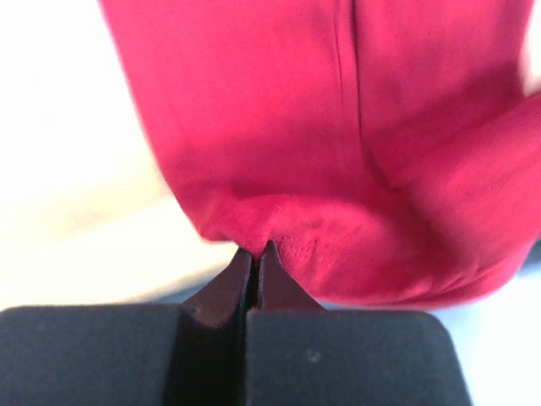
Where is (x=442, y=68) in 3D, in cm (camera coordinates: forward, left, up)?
(20.3, -10.5, 8.6)

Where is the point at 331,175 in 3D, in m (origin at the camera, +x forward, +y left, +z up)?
(0.212, -0.038, 0.020)

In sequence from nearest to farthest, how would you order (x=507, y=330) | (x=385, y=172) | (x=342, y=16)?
1. (x=342, y=16)
2. (x=385, y=172)
3. (x=507, y=330)

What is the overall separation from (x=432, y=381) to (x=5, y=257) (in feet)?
0.79

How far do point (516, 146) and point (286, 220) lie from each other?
0.15m

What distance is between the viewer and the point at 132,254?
21.6cm

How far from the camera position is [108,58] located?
165 millimetres

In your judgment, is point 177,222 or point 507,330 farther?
point 507,330

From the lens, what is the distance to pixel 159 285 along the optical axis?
23.2 cm

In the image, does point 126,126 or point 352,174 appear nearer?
point 126,126

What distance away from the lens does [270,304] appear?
0.260 feet

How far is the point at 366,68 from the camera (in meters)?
0.20

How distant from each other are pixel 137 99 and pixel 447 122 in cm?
18.8

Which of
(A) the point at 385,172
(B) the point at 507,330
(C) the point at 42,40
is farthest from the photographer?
(B) the point at 507,330

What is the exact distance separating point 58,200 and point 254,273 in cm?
14.4

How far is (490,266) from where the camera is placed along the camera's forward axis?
0.660ft

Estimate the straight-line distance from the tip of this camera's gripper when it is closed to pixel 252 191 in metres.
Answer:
0.06

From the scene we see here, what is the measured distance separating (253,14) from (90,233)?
0.16m

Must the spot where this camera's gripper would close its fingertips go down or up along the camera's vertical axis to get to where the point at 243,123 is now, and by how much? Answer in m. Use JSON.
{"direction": "up", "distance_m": 0.068}

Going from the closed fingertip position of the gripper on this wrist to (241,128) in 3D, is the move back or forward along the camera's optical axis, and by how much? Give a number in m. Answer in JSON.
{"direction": "forward", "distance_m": 0.045}

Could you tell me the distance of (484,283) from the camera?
0.687 feet

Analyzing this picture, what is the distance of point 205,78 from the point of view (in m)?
0.18

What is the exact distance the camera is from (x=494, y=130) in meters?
0.20

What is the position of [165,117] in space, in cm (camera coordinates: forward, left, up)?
(18.3, 6.0, 5.0)

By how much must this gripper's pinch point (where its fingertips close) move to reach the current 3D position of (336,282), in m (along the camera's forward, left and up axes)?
(0.041, -0.043, -0.025)

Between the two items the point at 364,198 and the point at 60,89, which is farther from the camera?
the point at 364,198
